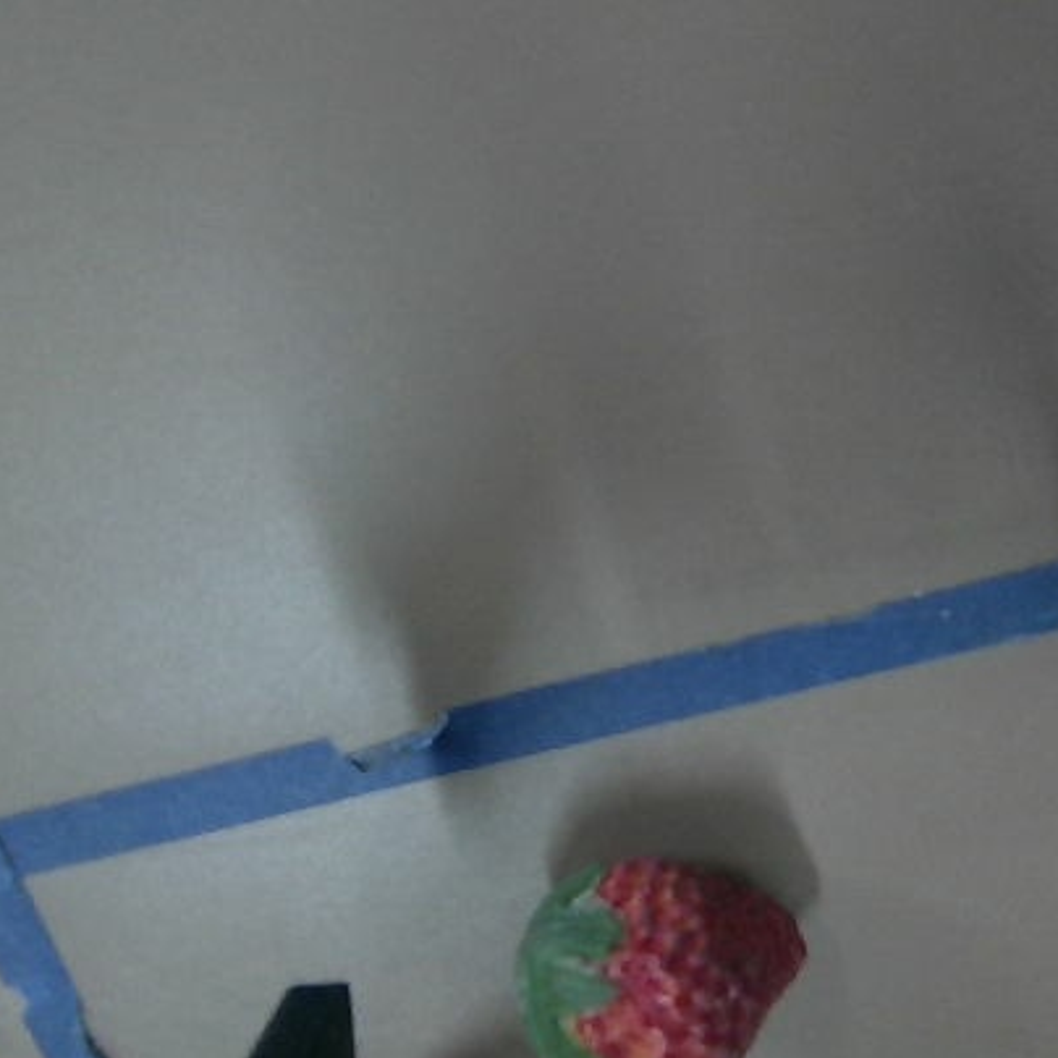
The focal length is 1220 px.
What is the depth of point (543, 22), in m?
0.132
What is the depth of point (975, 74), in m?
0.135
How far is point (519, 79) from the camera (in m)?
0.134
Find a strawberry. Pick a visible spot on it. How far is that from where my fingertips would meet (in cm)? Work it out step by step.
Where the fingertips would meet: at (717, 1005), depth: about 16.0 cm
Strawberry: at (653, 962), depth: about 14.9 cm
Forward = object depth - fingertip depth = 14.9 - 16.0 = -1.1 cm
Right of the fingertips: about -0.9 cm
Down from the fingertips: about -0.9 cm
Distance = sqrt(forward^2 + right^2 + down^2) = sqrt((-1.1)^2 + (-0.9)^2 + (-0.9)^2) = 1.7 cm
